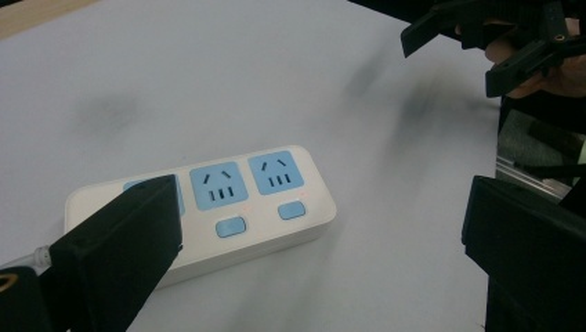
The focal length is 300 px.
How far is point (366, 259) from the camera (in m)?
0.222
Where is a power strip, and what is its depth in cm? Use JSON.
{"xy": [257, 205], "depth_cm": 20.2}
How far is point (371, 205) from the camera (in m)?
0.250
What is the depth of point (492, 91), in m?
0.203
